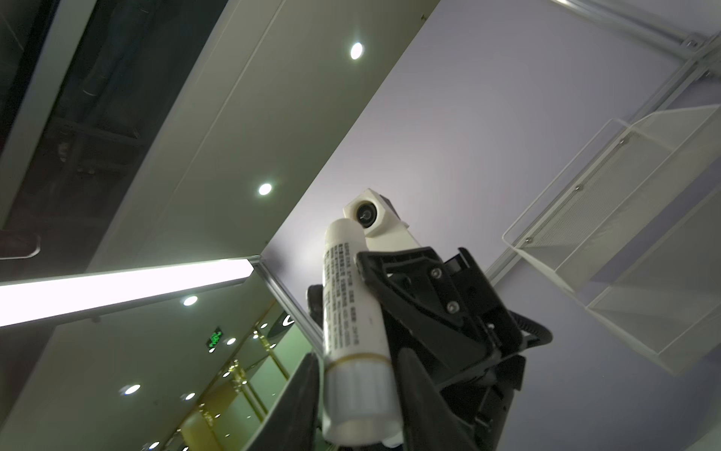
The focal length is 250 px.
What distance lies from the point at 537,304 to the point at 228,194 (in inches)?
80.97

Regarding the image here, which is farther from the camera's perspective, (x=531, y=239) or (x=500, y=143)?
(x=500, y=143)

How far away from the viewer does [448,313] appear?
14.3 centimetres

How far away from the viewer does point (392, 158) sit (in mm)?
728

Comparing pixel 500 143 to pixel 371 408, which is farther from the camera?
pixel 500 143

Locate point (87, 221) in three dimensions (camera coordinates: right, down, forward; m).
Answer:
(-1.722, 0.006, 1.618)

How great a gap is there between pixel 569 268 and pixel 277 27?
1.822 meters

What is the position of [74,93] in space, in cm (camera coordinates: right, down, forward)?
(-142.5, -59.5, 127.3)

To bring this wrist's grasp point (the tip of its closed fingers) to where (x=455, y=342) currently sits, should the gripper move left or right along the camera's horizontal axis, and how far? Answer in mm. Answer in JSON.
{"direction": "right", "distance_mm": 49}

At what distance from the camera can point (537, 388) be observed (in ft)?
1.893

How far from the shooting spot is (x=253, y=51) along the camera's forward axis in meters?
1.521

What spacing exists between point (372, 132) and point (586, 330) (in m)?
0.682

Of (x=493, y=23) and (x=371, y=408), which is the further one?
(x=493, y=23)

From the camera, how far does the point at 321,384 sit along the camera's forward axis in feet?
0.332

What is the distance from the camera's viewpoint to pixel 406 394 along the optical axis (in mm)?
75

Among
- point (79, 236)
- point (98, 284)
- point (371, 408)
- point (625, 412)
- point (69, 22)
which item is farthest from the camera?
point (79, 236)

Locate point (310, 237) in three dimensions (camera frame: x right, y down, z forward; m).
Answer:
(-0.148, 0.051, 0.822)

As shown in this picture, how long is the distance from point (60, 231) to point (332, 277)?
2.307 m

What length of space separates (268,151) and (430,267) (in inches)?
82.29

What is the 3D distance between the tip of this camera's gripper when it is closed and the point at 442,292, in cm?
7.5

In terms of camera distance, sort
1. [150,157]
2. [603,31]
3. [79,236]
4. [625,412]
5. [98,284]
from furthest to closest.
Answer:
[79,236]
[150,157]
[603,31]
[625,412]
[98,284]

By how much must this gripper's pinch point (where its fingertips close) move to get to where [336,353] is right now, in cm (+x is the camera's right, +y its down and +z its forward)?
(-0.8, -0.7, -0.5)

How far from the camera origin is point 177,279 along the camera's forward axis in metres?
0.551

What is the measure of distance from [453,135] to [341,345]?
68.3cm

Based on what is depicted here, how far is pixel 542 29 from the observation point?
60.3 cm

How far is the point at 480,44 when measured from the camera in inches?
25.76

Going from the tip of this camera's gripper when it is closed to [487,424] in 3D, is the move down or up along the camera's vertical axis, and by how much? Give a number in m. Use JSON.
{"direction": "down", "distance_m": 0.116}
